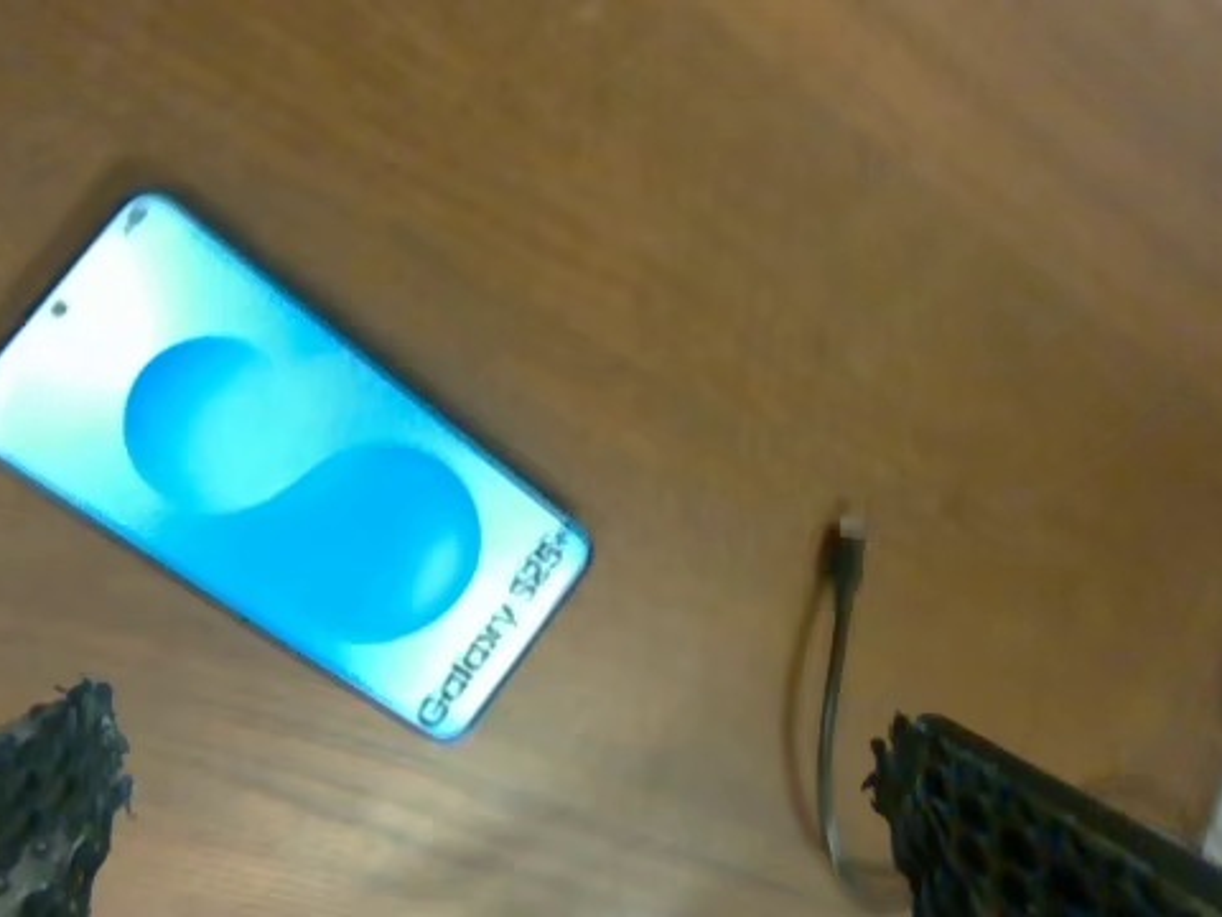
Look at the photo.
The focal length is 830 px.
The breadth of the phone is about 3.0 inches.
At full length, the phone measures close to 6.3 inches.
